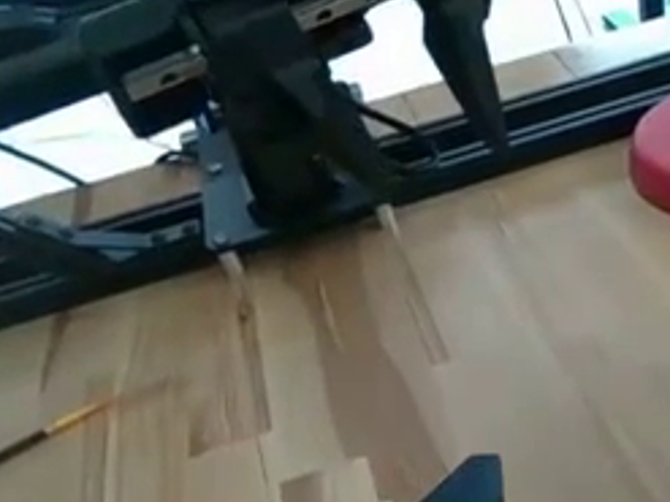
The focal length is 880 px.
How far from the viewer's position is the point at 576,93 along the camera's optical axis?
65.9 cm

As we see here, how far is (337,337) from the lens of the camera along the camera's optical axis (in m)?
0.517

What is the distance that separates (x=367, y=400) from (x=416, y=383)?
0.088 ft

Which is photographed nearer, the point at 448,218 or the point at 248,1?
the point at 248,1

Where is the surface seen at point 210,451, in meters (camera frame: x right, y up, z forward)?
(-0.062, -0.104, 0.470)

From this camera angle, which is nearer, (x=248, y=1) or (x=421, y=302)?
(x=248, y=1)

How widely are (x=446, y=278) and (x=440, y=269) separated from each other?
0.035 feet

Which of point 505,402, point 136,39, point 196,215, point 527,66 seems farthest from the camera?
point 527,66

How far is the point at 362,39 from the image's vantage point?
0.358 meters

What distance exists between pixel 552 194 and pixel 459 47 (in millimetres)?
277

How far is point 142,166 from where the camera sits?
0.783 meters

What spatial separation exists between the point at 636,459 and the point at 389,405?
134 millimetres

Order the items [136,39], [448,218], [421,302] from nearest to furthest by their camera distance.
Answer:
1. [136,39]
2. [421,302]
3. [448,218]

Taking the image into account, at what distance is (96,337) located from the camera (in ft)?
1.932

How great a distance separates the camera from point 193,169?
0.749m

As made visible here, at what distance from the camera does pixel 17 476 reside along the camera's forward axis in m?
0.497

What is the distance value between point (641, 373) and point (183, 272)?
32.8 centimetres

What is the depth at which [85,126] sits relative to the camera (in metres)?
0.895

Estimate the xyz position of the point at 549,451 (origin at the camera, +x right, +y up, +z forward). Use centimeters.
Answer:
(10.0, -9.4, 39.7)

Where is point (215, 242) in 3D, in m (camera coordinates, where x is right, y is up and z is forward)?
(-0.073, 0.004, 0.600)

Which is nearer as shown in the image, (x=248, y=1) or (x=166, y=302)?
(x=248, y=1)

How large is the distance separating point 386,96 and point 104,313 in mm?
299

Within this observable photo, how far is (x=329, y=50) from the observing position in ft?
1.150
